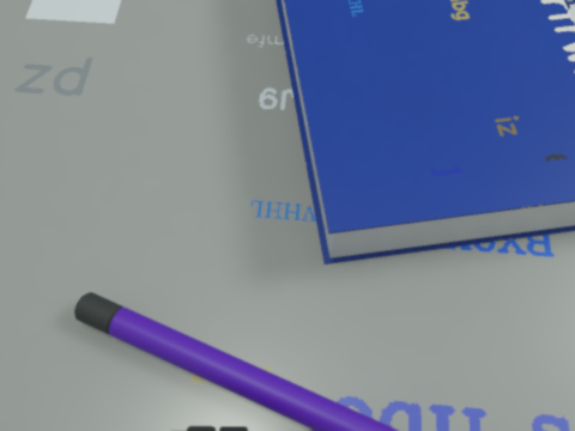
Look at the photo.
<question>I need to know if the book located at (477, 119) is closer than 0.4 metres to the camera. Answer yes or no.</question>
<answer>Yes</answer>
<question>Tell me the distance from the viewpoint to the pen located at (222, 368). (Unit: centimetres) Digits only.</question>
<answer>13.9</answer>
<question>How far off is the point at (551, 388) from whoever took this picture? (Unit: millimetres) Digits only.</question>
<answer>145</answer>
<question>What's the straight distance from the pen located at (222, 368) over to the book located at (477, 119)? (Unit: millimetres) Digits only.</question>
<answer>97</answer>
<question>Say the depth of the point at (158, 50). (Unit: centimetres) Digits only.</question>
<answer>19.7</answer>
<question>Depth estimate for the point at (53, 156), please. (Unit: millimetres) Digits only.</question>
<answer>177</answer>
